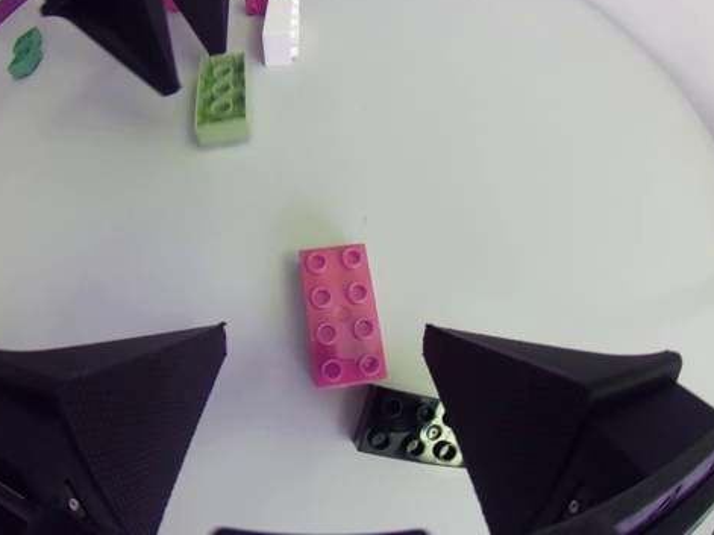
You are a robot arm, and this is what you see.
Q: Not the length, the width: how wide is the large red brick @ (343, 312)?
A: 31 mm
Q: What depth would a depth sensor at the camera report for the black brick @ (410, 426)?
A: 131 mm
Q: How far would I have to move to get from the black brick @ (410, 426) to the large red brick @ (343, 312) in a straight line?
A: 59 mm
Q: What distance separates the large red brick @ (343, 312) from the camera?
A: 149 mm
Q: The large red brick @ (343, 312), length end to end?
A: 62 mm
